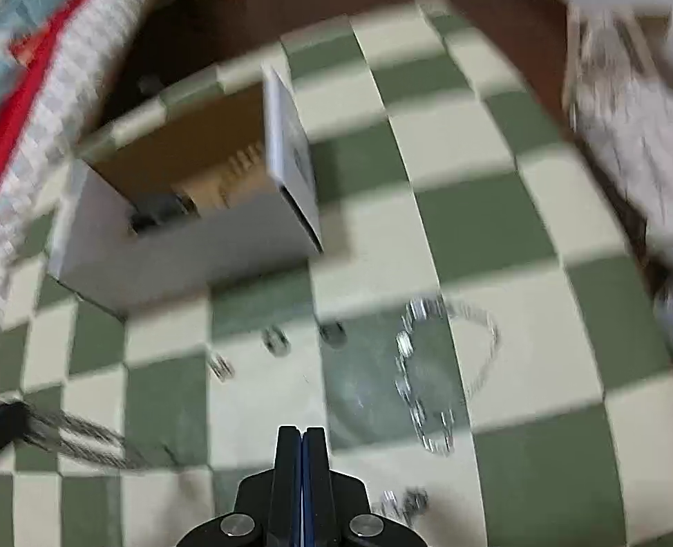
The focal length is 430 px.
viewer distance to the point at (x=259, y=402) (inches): 9.5
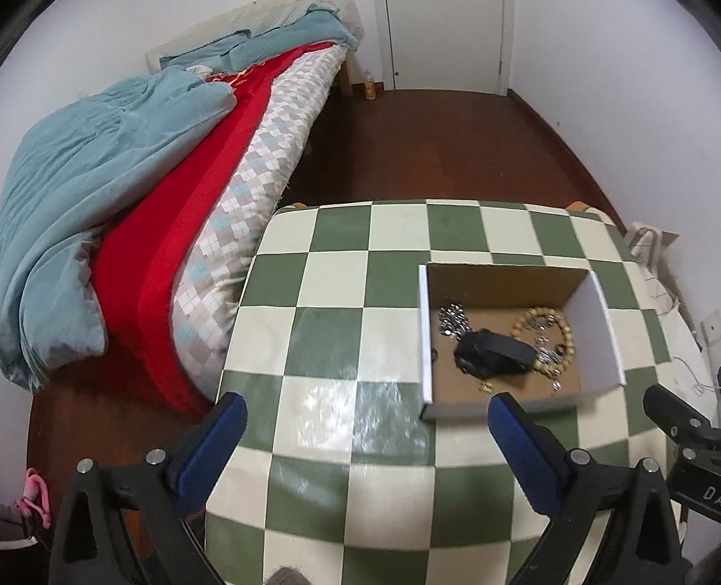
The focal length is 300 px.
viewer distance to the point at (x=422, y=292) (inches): 9.2
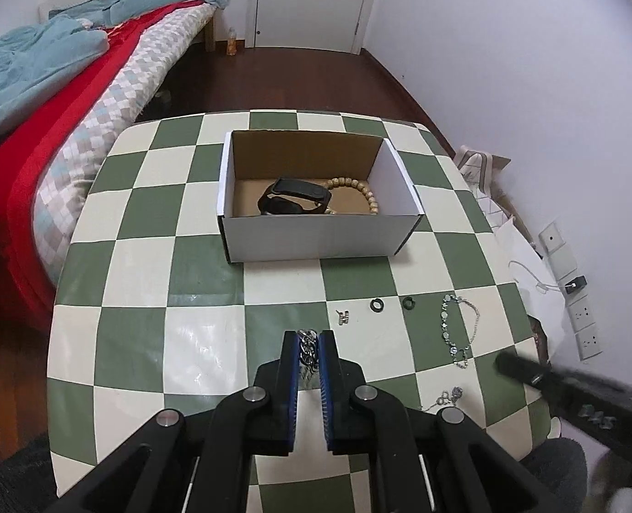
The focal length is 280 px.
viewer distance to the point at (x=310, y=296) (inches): 10.4
